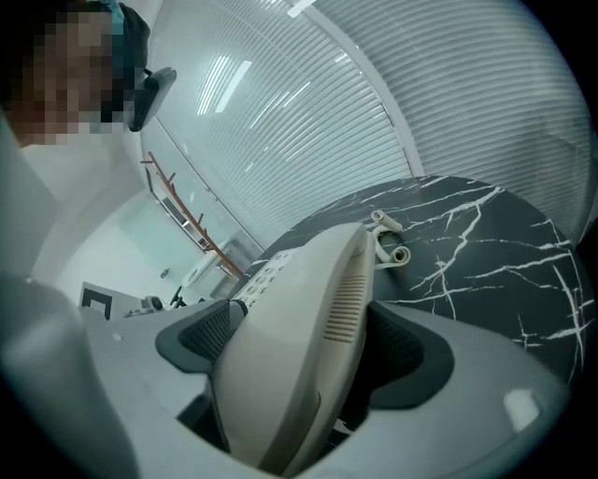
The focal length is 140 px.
the point at (x=210, y=191) depth value: 34.6 inches
range the point at (x=182, y=268) to the point at (x=280, y=203): 106.3 inches
the point at (x=350, y=177) distance to camera: 19.4 inches
distance between the point at (x=331, y=203) and the point at (x=350, y=177): 5.5 inches
